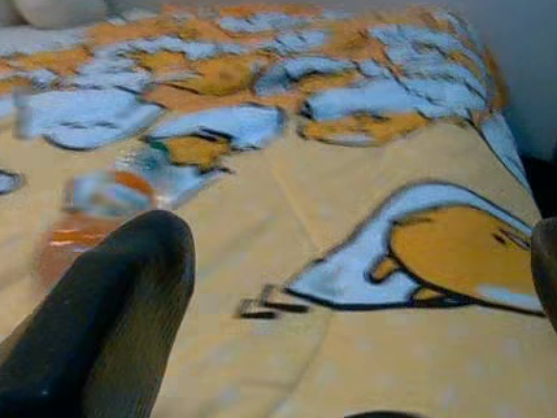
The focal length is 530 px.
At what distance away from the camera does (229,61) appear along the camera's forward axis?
35.06 inches

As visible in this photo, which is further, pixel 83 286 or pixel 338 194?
pixel 338 194

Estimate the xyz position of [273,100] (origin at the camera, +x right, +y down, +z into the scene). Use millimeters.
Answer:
(-6, -133, 654)

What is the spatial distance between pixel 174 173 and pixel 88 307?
425 millimetres

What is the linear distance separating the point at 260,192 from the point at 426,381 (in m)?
0.220

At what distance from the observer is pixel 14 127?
644 millimetres

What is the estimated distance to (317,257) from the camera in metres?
0.357

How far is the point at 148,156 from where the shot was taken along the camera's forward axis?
47.7 centimetres

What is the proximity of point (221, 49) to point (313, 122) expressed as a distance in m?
0.475

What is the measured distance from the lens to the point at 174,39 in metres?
1.085

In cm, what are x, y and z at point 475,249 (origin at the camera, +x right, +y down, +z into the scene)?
(13.5, 2.8, 35.5)

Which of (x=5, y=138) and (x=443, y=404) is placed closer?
(x=443, y=404)

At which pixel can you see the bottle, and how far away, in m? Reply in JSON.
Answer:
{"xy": [91, 221], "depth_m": 0.347}

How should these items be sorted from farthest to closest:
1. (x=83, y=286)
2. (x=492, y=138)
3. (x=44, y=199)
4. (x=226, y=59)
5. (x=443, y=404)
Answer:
(x=226, y=59), (x=492, y=138), (x=44, y=199), (x=443, y=404), (x=83, y=286)

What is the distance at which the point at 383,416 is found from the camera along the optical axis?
0.835 ft

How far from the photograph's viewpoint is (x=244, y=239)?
1.262 feet

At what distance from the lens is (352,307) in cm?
31.4

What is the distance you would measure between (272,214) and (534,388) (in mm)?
217
